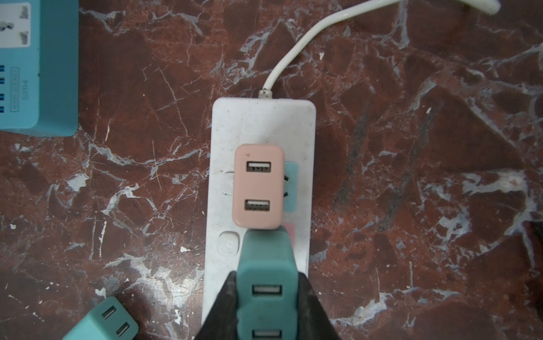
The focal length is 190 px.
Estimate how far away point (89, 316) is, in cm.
15.6
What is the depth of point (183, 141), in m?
0.177
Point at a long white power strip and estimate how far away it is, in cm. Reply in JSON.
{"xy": [264, 123], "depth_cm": 14.2}
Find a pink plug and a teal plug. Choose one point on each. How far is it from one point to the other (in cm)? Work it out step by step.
Pink plug: at (258, 187), depth ≈ 9.6 cm
Teal plug: at (266, 265), depth ≈ 7.9 cm
Difference in the image plane ≈ 2.9 cm
Depth difference = 9.6 - 7.9 = 1.7 cm
Straight-line distance = √(difference in the image plane² + depth difference²) = √(2.9² + 1.7²) = 3.4 cm
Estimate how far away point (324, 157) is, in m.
0.170
